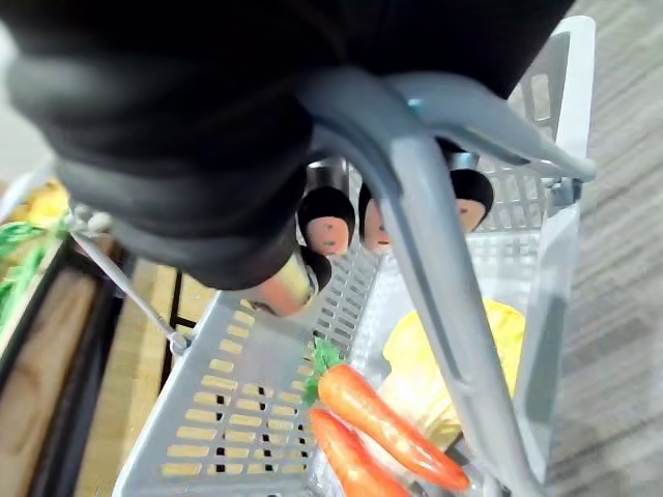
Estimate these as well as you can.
Between the grey handle at (435, 281) and pixel (383, 420), the nearer to the camera turns out to be the grey handle at (435, 281).
Of pixel (177, 367) and pixel (497, 106), the one nearer the lens is pixel (497, 106).
Measured from the camera, the farther of pixel (426, 113) and pixel (492, 469) is pixel (492, 469).
The range from the camera to pixel (156, 79) is 0.041 m.
The picture puts pixel (349, 142) at a depth of 0.057 m.
